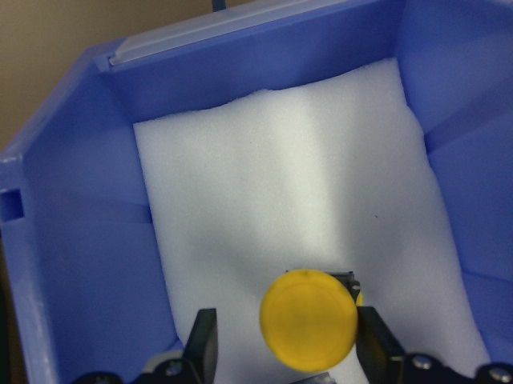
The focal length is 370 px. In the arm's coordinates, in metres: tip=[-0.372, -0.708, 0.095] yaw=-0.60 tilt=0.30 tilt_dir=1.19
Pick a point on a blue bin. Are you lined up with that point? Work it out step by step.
Blue bin: at (93, 311)
Going straight down, the gripper lands at: (285, 325)
Offset right in the image ≈ -0.074 m
Offset up in the image ≈ 0.010 m
Image right, in the arm's axes = (cos(yaw), sin(yaw)) = (cos(-0.60), sin(-0.60)) = (0.825, -0.565)
Image up, in the arm's axes = (-sin(yaw), cos(yaw)) = (0.565, 0.825)
Move = offset right × image right + offset up × image up = -0.074 × (0.825, -0.565) + 0.010 × (0.565, 0.825) = (-0.055, 0.050) m
Target = tip + move = (-0.372, -0.708) + (-0.055, 0.050) = (-0.427, -0.658) m
Length of the move = √((-0.055)² + 0.050²) = 0.074 m
Lined up (within 0.02 m)? 0.074 ≥ 0.02, so no
